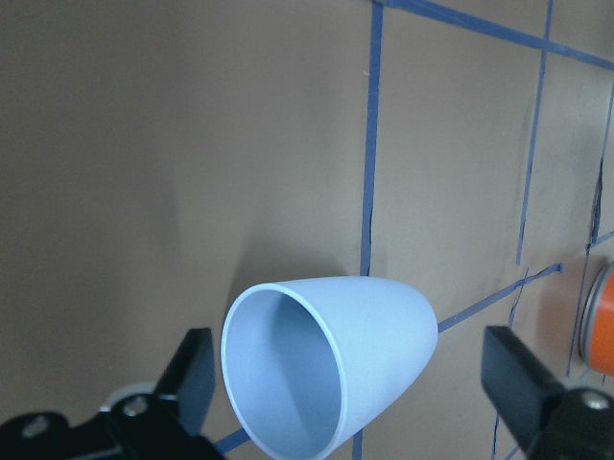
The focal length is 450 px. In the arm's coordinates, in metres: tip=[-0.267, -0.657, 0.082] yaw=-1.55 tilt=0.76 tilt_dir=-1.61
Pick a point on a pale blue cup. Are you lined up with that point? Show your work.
Pale blue cup: at (295, 363)
Where the gripper would land if lowered straight down: (249, 290)
Error right in the picture ≈ 0.034 m
Error up in the picture ≈ -0.057 m
Picture right, in the arm's axes = (cos(yaw), sin(yaw)) = (cos(-1.55), sin(-1.55)) = (0.021, -1.000)
Picture up, in the arm's axes = (-sin(yaw), cos(yaw)) = (1.000, 0.021)
Move = error right · picture right + error up · picture up = 0.034 · (0.021, -1.000) + (-0.057) · (1.000, 0.021) = (-0.056, -0.035) m
Goal = tip + move = (-0.267, -0.657) + (-0.056, -0.035) = (-0.323, -0.692) m
Length of the move = √((-0.056)² + (-0.035)²) = 0.066 m
Lined up (within 0.02 m)? 0.066 ≥ 0.02, so no
